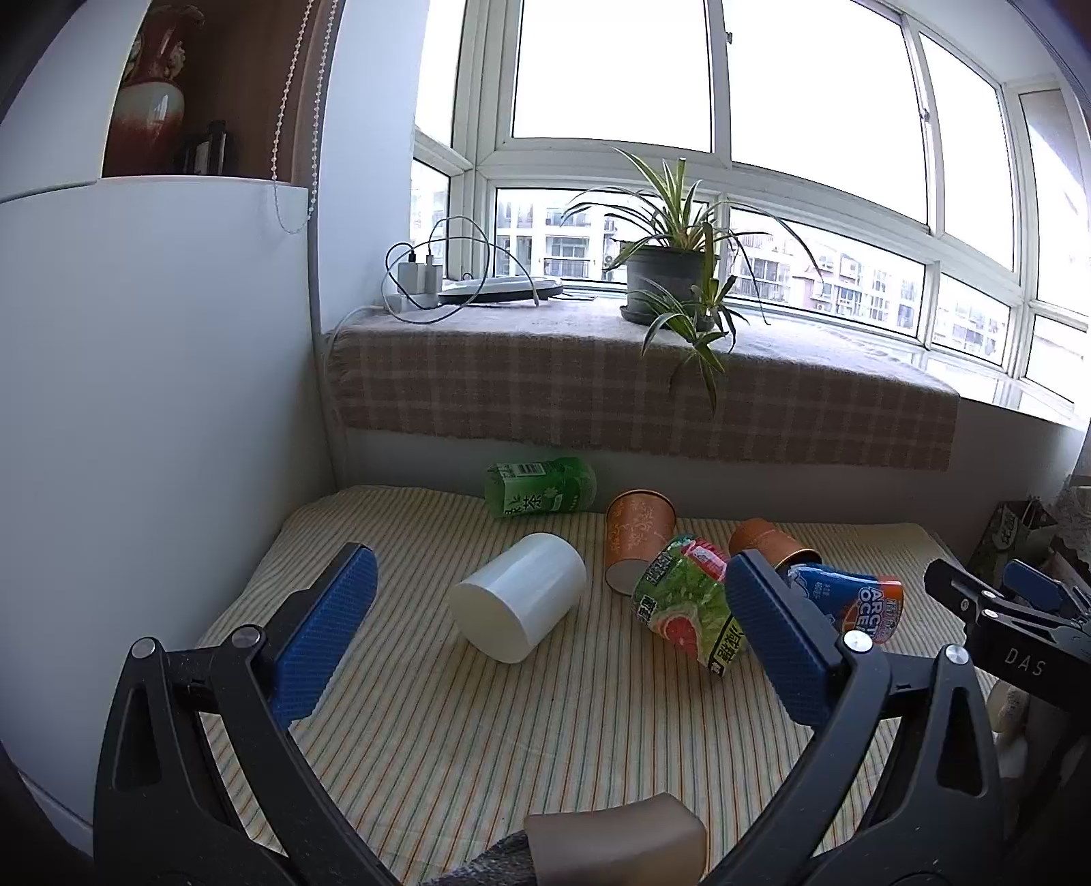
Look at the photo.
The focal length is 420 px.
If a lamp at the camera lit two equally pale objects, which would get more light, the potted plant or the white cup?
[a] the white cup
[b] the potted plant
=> a
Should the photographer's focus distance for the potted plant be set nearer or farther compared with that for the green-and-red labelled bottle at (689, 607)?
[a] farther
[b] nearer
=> a
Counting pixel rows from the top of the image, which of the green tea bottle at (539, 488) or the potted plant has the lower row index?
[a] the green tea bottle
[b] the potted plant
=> b
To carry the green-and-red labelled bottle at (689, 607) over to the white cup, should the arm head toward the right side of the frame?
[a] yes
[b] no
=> b
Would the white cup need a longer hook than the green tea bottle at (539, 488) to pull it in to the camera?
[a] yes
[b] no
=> b
